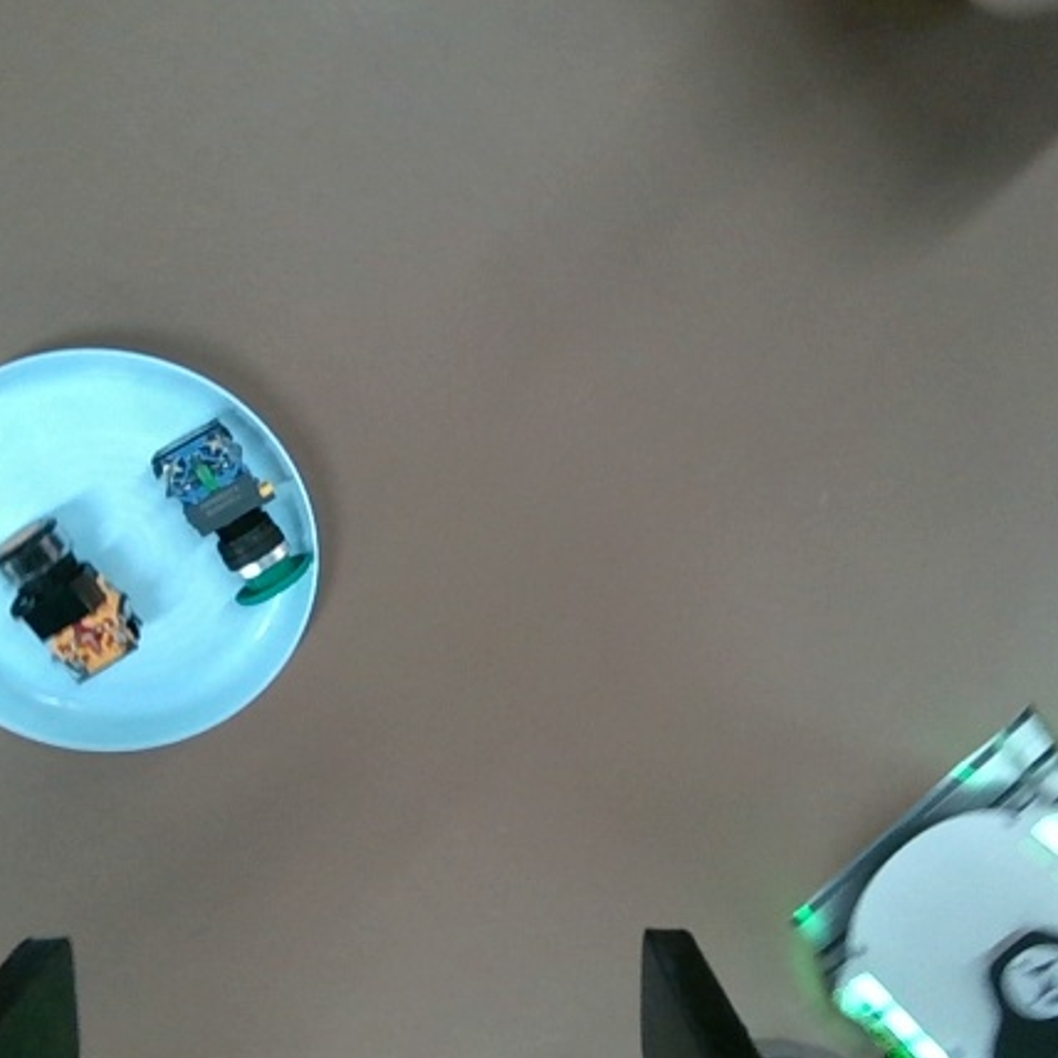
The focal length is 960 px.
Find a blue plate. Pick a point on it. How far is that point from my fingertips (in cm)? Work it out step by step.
Where the fingertips would meet: at (365, 956), depth ≈ 16.4 cm
Blue plate: at (53, 433), depth ≈ 41.6 cm
Ahead = object depth − fingertip depth = 41.6 − 16.4 = 25.2 cm
Right of the fingertips ≈ -15.2 cm
Down from the fingertips ≈ -13.2 cm
Total distance = √(ahead² + right² + down²) = √(25.2² + (-15.2)² + (-13.2)²) = 32.3 cm
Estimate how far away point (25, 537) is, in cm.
40.9
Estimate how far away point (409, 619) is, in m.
0.482
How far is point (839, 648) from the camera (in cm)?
54.2
